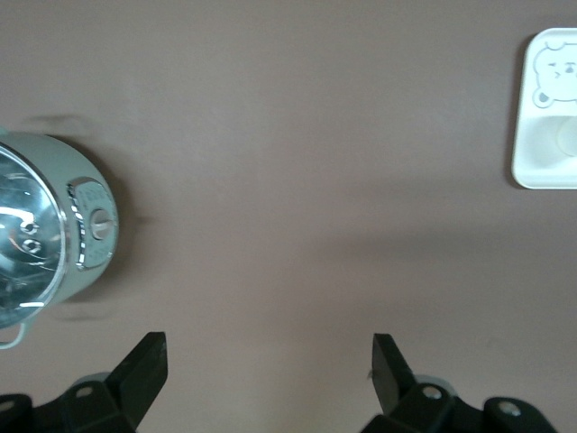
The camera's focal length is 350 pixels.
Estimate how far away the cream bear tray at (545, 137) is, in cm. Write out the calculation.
Actual size ≈ 22.0 cm
Edges: (544, 31), (544, 188)
Size in the image = 188 − 31 = 157 px
Distance = focal length × actual size ÷ size in the image = 350 × 22.0 ÷ 157 = 49.0 cm
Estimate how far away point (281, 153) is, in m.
0.522
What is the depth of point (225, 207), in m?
0.538
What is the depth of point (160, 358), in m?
0.149
